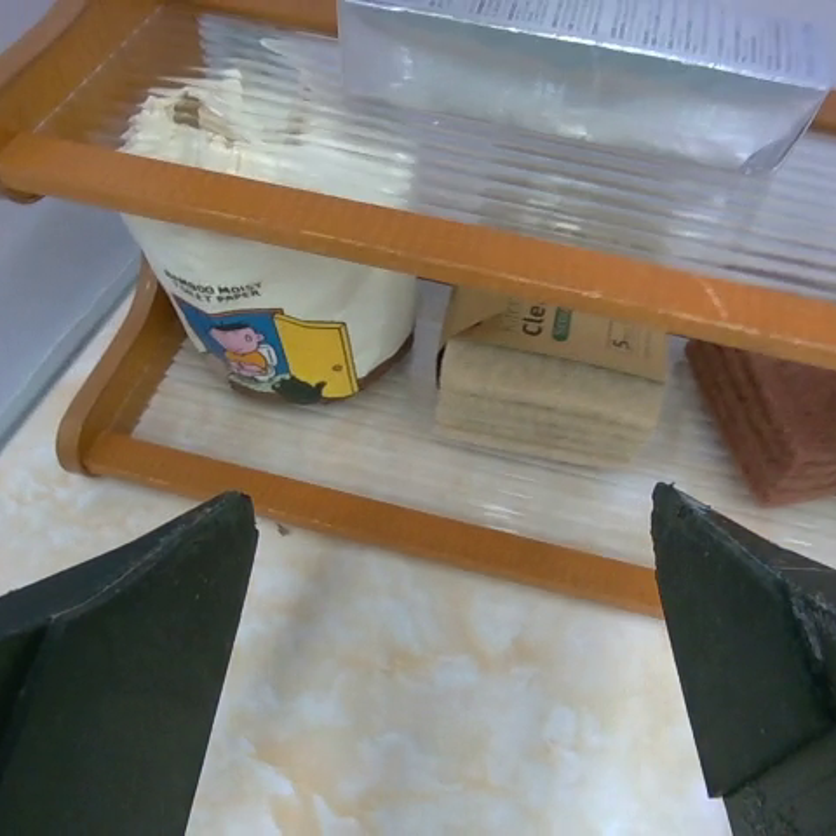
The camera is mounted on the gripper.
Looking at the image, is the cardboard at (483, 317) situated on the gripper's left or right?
Right.

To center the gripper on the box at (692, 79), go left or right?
Right.

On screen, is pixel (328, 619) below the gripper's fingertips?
Yes.

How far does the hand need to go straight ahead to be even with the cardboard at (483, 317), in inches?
About 6 in.

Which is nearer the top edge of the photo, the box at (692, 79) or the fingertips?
The box at (692, 79).

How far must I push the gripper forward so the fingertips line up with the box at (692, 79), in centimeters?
About 15 cm.

